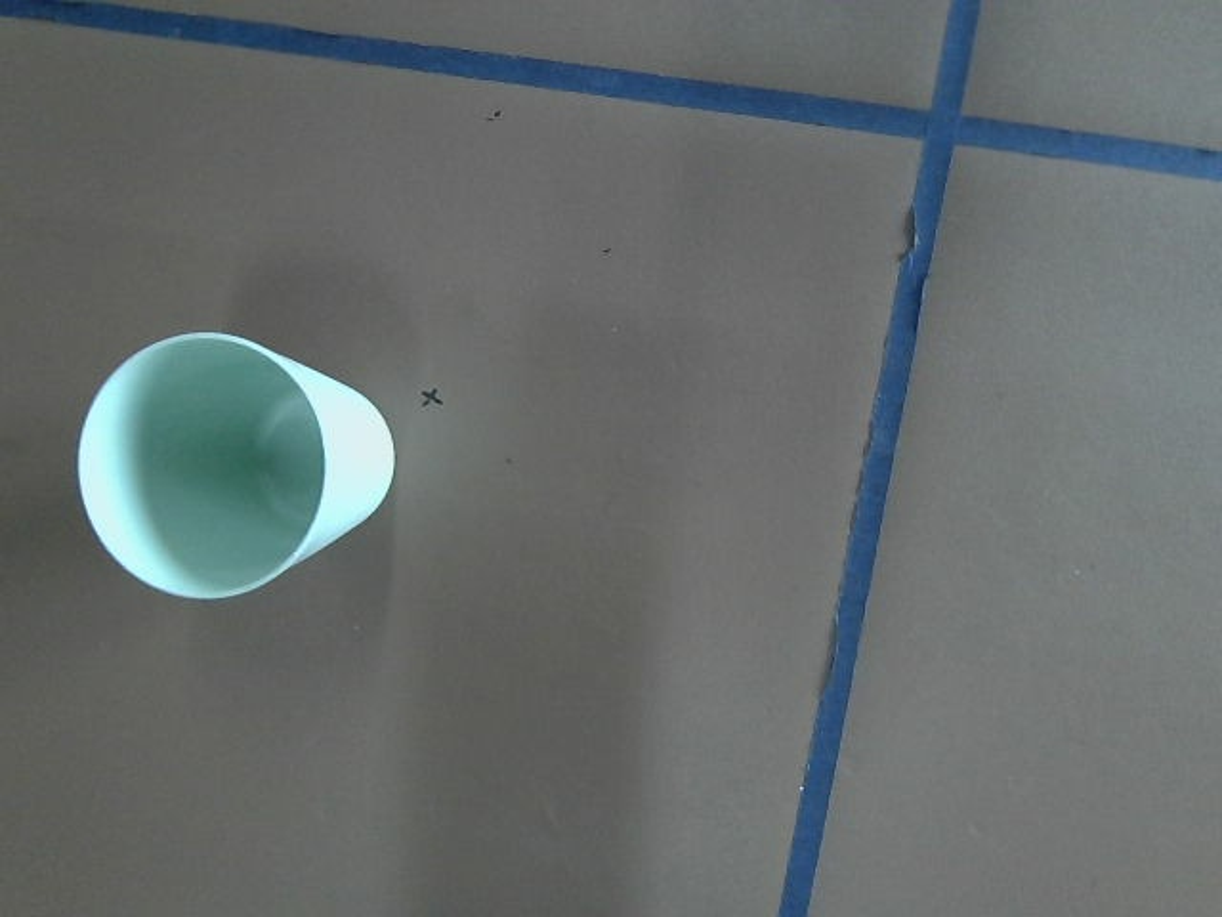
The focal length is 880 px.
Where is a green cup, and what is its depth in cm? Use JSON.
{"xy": [226, 459], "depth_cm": 31.8}
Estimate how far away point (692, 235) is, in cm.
31.6
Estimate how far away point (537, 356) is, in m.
0.324
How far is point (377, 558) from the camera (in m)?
0.332
